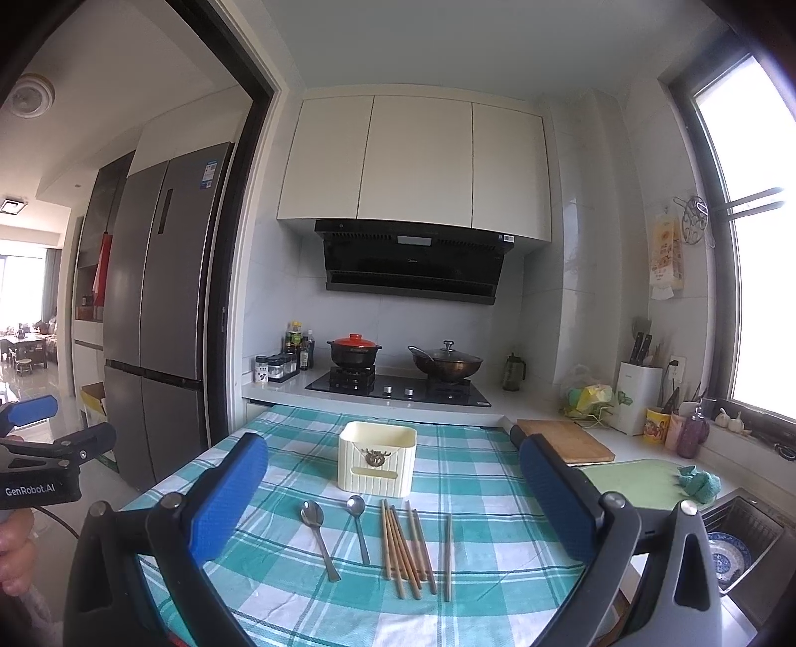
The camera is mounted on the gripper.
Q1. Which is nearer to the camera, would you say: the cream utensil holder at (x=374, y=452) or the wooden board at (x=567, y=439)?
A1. The cream utensil holder

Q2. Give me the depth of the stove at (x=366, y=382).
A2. 132.7 cm

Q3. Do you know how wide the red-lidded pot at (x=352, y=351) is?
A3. 20.1 cm

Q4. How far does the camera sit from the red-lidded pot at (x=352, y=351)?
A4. 131.1 cm

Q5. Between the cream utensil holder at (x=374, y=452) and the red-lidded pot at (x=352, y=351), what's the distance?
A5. 76.2 cm

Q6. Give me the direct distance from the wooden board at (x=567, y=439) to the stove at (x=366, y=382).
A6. 85.5 cm

